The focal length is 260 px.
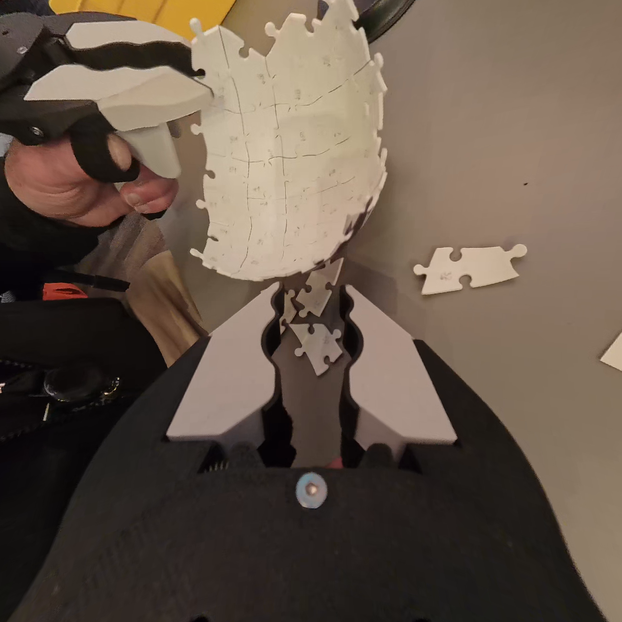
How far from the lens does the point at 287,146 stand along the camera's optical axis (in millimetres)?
160

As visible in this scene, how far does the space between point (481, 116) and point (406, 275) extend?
0.090 m

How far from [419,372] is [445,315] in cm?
6.6

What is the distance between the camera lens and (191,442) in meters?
0.061

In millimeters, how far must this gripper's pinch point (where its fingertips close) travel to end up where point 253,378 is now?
85

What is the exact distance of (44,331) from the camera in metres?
0.213

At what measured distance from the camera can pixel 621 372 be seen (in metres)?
0.098

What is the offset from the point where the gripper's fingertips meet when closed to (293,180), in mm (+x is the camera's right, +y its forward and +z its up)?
(-11, 7, 65)

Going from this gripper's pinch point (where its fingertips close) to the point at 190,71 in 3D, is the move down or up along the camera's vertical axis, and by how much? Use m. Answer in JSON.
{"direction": "up", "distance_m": 0.128}

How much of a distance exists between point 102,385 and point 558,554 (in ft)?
0.839

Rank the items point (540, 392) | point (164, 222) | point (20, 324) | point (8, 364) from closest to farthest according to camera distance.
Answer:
point (540, 392) → point (8, 364) → point (20, 324) → point (164, 222)

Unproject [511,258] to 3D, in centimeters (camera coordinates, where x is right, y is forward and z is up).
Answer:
(9.2, 11.9, 2.4)

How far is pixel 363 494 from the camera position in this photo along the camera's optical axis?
4.9 cm

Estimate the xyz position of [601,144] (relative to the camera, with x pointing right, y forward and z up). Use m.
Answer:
(0.122, 0.110, 0.070)

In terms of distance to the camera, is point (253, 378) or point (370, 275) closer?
point (253, 378)

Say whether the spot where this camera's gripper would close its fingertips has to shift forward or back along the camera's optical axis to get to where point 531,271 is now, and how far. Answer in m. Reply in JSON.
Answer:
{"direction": "back", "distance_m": 0.036}

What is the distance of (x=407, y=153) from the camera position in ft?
0.512

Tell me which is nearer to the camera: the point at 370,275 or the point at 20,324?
the point at 370,275

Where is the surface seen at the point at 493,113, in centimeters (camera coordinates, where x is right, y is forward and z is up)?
(9.4, 13.4, 10.1)

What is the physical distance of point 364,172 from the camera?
0.128 metres

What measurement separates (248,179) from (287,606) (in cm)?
18.8

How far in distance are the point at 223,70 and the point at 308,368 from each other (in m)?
0.183

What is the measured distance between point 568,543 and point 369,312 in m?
0.115

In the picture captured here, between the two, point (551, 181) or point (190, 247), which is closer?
point (551, 181)

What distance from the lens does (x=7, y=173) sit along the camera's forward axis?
182mm

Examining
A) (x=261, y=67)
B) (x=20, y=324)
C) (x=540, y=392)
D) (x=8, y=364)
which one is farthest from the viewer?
(x=20, y=324)

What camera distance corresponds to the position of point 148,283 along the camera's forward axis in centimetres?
31.6
